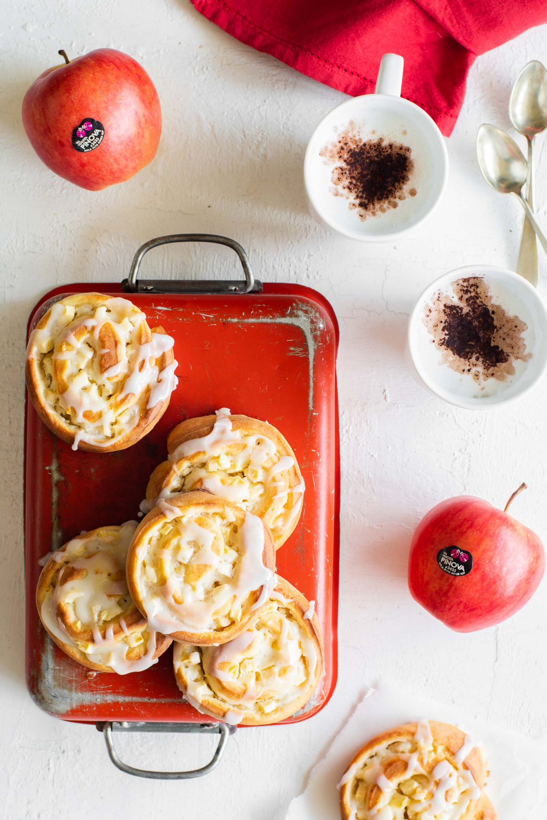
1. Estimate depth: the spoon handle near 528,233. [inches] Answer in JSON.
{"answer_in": 20.3}
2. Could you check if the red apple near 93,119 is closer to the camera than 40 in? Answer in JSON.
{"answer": true}
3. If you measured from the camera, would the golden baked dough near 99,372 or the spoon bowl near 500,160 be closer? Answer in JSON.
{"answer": "golden baked dough"}
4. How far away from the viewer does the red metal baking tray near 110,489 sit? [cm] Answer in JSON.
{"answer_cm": 47.2}
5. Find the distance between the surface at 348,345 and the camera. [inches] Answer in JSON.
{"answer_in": 20.4}
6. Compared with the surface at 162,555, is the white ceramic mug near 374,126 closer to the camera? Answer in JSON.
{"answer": false}
